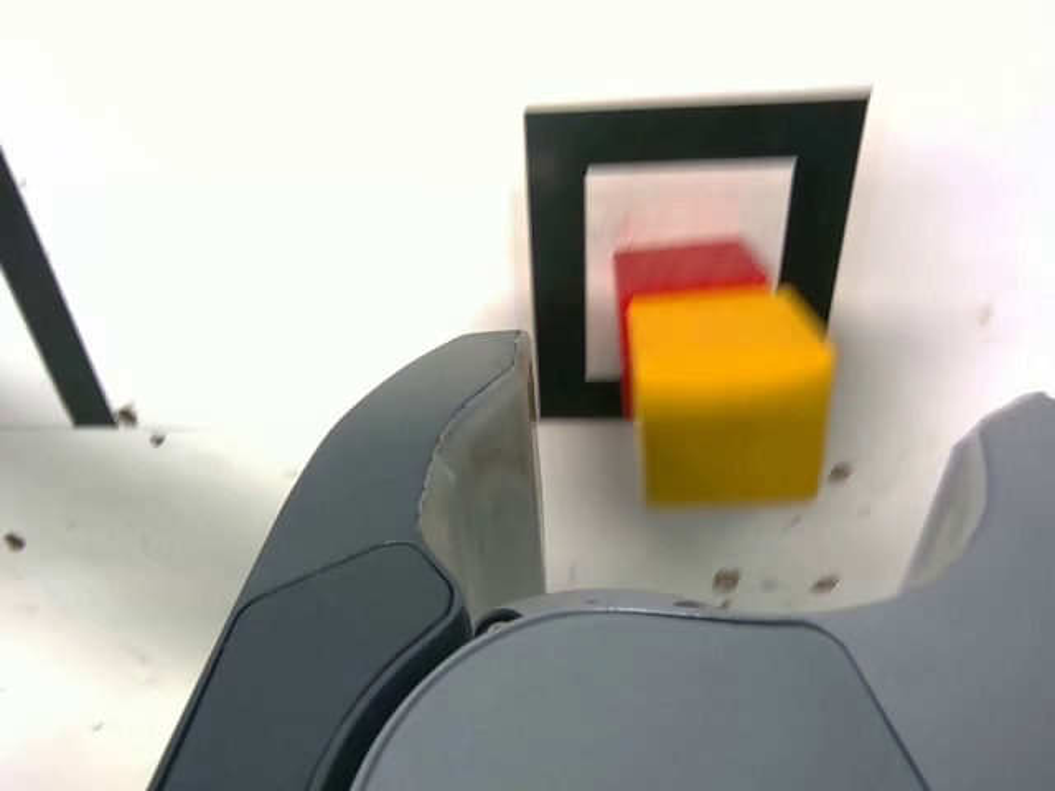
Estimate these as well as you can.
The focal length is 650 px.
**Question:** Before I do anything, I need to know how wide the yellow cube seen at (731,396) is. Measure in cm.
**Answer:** 4.1 cm

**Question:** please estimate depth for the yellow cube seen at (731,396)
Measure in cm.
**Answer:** 13.4 cm

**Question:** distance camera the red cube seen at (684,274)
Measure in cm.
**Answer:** 17.7 cm

